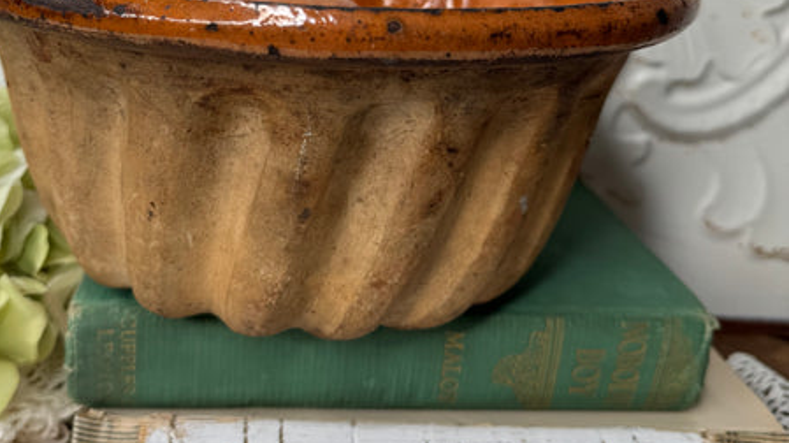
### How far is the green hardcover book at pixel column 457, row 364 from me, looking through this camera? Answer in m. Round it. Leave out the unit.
0.36

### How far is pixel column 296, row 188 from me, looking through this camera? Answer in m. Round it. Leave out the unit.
0.31

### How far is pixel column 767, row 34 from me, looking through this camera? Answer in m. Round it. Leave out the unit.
0.49

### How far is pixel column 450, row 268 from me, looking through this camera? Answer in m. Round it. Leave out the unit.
0.34

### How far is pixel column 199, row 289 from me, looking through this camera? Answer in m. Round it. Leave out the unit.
0.34

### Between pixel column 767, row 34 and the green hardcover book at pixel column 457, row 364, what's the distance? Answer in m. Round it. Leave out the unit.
0.21

